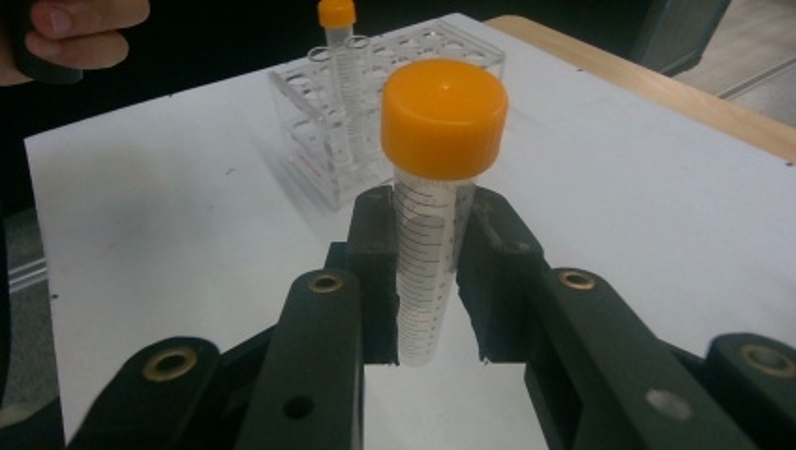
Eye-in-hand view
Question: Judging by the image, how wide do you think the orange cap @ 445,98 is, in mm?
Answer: 20 millimeters

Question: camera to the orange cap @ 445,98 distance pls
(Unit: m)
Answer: 0.066 meters

